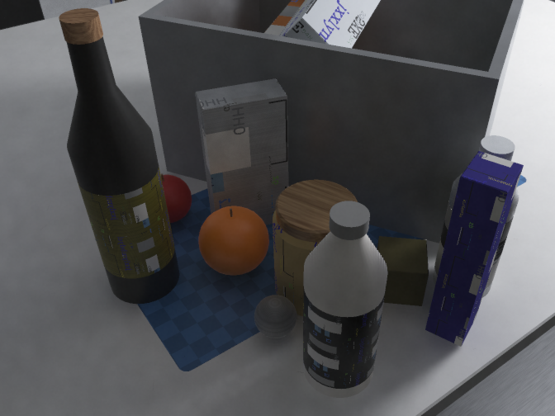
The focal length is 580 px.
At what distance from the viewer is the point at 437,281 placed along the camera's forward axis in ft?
1.758

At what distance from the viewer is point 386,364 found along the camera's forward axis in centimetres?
55.5

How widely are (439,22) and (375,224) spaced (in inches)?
12.71

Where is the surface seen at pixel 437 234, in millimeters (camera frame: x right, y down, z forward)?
(189, 31, 673)

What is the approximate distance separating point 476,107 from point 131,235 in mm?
357

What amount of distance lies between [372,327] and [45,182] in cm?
52.2

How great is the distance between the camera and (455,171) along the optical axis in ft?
2.004

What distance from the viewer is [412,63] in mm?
559

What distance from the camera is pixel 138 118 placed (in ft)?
1.696

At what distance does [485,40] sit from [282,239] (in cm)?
46.7

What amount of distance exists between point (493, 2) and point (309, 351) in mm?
544

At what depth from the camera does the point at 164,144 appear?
77.2 cm

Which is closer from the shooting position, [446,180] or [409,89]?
[409,89]

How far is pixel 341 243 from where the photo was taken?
0.432 m

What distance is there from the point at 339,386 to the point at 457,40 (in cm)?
53.9

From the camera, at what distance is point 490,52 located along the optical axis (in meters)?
0.806

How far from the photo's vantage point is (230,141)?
24.36 inches

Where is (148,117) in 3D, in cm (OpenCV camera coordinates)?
(-20.3, -14.2, 91.2)

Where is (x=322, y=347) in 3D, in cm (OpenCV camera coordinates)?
(3.8, 11.9, 48.8)
